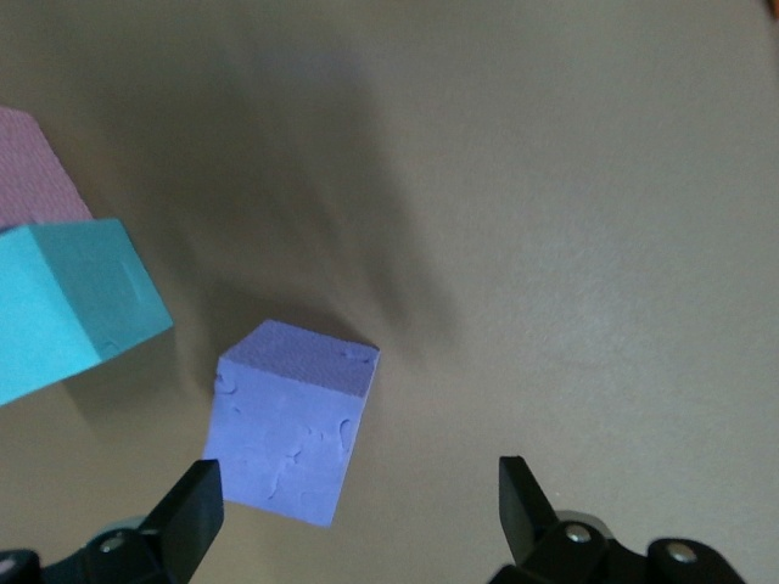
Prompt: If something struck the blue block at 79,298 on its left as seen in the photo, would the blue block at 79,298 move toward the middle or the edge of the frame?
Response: the middle

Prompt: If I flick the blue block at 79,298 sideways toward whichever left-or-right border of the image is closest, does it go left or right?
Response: left

